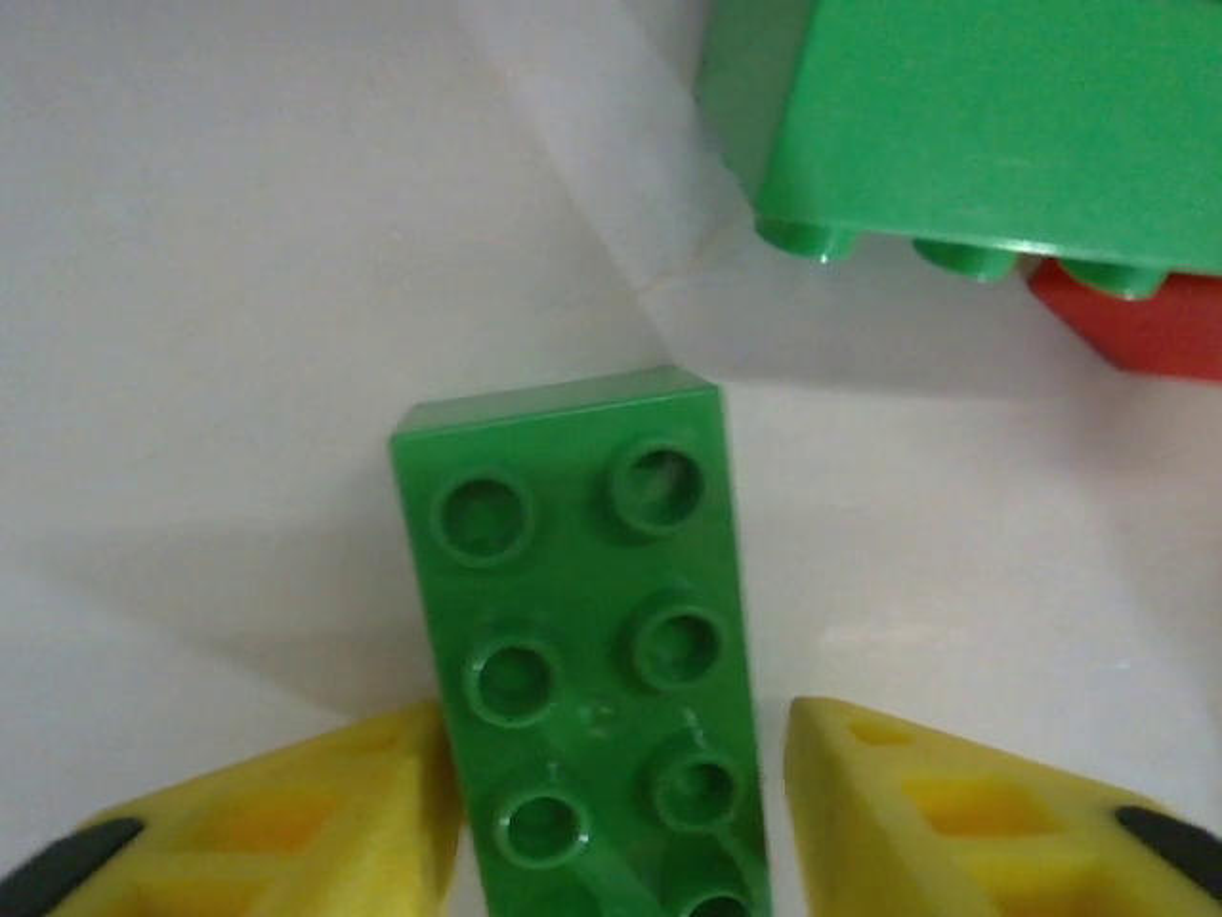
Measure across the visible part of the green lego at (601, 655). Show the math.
True span: about 3.0 cm
Opposite edges: (439, 676), (744, 638)
Apparent span = sqrt((744 - 439)^2 + (676 - 638)^2) = 307 px
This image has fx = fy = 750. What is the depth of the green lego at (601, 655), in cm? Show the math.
Depth = focal length * true span / apparent span = 750 * 3.0 / 307 = 7.3 cm
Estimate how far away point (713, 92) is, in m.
0.074
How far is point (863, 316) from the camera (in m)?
0.090
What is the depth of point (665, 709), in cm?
7.6
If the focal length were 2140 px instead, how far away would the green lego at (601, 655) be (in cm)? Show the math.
Depth = focal length * true span / apparent span = 2140 * 3.0 / 307 = 20.9 cm
